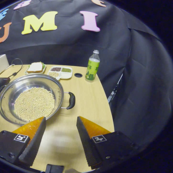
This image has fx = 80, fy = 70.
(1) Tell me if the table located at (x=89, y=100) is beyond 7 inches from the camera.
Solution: yes
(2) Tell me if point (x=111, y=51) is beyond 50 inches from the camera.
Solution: no
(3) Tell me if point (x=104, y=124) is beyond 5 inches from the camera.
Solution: yes
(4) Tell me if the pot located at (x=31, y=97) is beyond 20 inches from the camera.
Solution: no
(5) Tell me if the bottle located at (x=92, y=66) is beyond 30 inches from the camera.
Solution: no
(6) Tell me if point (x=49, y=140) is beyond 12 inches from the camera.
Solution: no
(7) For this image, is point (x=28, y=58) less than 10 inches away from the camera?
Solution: no
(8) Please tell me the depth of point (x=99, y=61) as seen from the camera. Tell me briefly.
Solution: The distance between the lens and point (x=99, y=61) is 15.6 inches.
